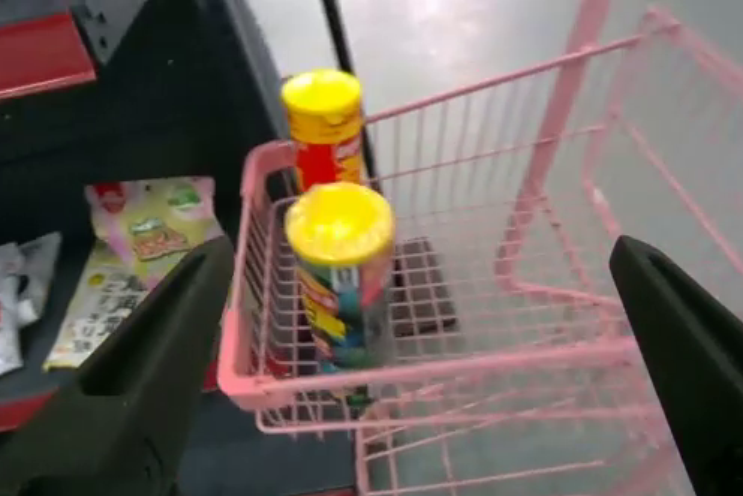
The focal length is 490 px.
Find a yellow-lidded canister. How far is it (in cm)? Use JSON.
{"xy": [321, 90], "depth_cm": 42.1}
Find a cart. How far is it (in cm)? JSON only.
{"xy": [531, 189], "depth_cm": 72.5}
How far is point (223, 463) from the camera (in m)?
0.954
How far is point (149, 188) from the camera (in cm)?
57.3
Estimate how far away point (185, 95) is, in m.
0.661
